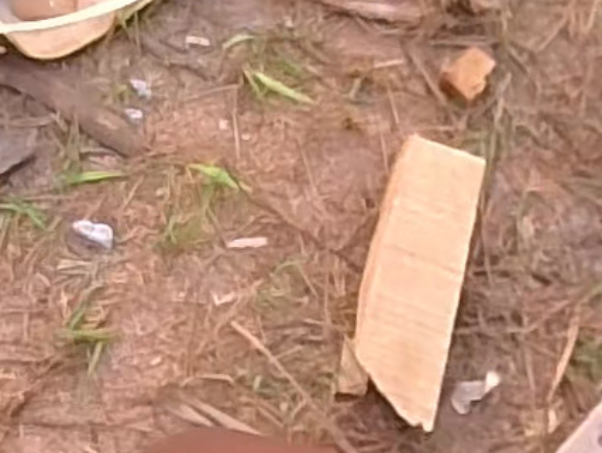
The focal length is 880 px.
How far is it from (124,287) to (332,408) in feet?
0.528

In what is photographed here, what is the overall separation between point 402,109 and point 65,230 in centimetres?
26.9

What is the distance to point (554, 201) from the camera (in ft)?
2.234

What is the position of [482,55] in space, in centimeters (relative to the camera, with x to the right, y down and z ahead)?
(13.8, -13.2, 69.2)

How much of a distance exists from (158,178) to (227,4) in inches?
6.39

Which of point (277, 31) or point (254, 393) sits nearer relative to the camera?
point (254, 393)

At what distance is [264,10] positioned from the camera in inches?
27.59

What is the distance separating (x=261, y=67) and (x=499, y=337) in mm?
262

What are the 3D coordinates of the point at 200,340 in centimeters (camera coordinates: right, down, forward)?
(-6.9, 7.7, 60.3)

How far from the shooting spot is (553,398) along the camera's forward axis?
0.622 meters

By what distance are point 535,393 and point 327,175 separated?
20.1 centimetres

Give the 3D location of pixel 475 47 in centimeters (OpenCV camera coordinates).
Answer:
(13.4, -14.0, 69.9)

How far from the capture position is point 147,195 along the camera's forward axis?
0.636 m

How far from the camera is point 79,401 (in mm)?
578

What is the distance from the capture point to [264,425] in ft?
1.949

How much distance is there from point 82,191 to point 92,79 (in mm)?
91

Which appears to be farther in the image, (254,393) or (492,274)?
(492,274)

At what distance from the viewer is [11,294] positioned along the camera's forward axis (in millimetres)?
599

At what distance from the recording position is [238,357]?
60.0cm
